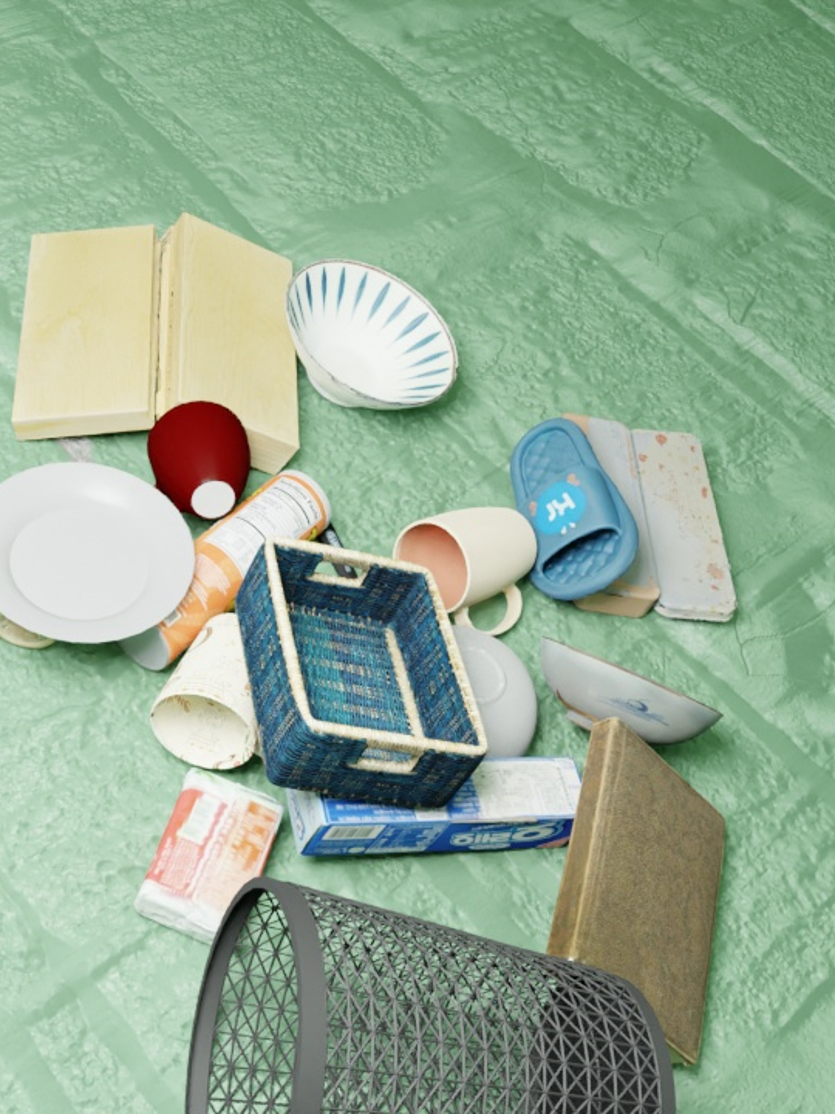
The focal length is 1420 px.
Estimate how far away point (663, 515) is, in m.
1.285
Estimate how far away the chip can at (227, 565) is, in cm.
115.6
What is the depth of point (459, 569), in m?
1.161
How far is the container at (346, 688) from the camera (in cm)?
102.4
